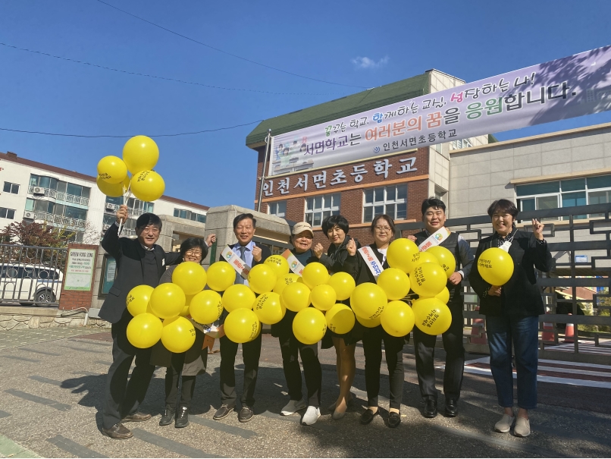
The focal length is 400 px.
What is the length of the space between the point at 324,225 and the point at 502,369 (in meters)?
1.81

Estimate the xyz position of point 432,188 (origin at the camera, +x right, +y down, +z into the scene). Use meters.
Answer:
(5.57, -1.79, 17.69)

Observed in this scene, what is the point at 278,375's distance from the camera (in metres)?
4.87

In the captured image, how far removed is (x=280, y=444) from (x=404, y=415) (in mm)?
1068

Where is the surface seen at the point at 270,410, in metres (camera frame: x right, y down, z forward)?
(-0.30, 1.55, 3.46)

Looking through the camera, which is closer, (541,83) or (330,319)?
(330,319)

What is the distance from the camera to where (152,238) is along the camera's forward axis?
3400 mm

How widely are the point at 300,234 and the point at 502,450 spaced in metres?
2.15

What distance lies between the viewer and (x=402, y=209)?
18312 mm

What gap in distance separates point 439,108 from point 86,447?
7987 mm

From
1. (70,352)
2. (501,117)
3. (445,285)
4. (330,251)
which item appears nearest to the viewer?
(445,285)

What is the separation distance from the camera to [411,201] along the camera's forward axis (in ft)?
58.9

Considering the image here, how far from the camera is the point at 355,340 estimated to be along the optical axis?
10.9 feet

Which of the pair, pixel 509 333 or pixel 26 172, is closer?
pixel 509 333

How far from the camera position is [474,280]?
324cm

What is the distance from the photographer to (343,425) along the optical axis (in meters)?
3.04

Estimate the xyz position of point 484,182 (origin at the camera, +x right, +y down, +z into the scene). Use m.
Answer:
(7.91, -2.07, 17.80)

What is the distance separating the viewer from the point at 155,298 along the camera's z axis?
9.39 ft

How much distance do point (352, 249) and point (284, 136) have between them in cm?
755

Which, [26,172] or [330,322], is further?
[26,172]

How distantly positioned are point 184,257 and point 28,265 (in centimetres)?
805

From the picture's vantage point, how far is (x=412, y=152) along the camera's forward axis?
18.1 metres

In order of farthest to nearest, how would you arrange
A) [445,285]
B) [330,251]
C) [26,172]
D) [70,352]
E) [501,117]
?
[26,172]
[501,117]
[70,352]
[330,251]
[445,285]
